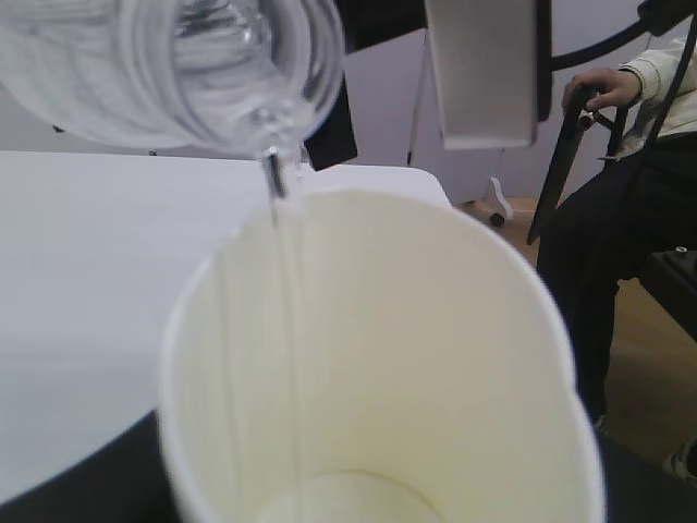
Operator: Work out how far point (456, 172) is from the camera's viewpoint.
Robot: Close to 164.4 cm.
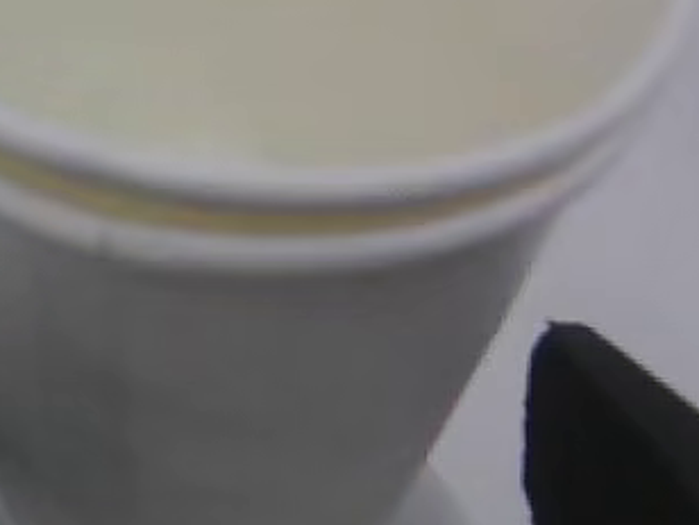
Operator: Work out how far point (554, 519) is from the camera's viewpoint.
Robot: Close to 11.2 cm.
